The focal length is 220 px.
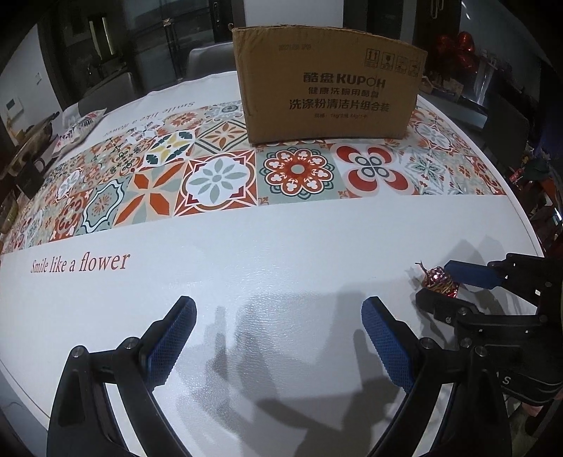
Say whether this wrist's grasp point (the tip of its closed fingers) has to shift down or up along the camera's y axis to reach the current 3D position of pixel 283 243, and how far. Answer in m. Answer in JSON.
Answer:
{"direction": "up", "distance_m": 0.031}

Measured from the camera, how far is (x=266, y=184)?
22.0cm

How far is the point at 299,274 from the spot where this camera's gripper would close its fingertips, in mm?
41

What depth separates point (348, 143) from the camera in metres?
0.259

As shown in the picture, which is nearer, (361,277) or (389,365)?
(389,365)

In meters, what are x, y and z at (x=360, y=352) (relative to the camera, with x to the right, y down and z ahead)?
(0.059, 0.082, 0.133)

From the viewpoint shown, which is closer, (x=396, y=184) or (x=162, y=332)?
(x=162, y=332)

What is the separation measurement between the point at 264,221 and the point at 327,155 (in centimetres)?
12.1

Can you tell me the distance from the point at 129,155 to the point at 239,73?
246 mm

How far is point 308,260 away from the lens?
17.3 centimetres

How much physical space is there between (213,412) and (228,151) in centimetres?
27.7

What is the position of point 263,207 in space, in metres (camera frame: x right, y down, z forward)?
(-0.015, -0.030, 0.204)

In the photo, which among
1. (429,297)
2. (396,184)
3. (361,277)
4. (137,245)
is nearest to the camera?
(429,297)

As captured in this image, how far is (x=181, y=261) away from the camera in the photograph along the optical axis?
0.178 metres

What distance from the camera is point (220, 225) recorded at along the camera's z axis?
0.196 meters

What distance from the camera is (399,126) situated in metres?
0.247

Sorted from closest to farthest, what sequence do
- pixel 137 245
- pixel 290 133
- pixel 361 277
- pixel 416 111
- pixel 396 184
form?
1. pixel 361 277
2. pixel 137 245
3. pixel 396 184
4. pixel 290 133
5. pixel 416 111

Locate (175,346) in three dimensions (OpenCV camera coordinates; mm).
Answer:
(-47, 49, 82)

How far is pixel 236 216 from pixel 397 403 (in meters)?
0.212

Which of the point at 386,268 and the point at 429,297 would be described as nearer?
the point at 429,297

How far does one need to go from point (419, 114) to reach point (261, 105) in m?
0.369

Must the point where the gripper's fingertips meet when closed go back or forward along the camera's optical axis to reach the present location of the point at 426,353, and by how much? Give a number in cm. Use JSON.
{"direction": "back", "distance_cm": 7.1}

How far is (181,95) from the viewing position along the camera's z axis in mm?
429

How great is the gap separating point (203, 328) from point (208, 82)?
0.618 meters

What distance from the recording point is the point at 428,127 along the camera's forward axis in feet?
0.997

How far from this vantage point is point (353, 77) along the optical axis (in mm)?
183

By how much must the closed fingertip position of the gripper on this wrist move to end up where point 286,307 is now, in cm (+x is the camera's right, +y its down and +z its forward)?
(0.6, 1.6, 2.4)
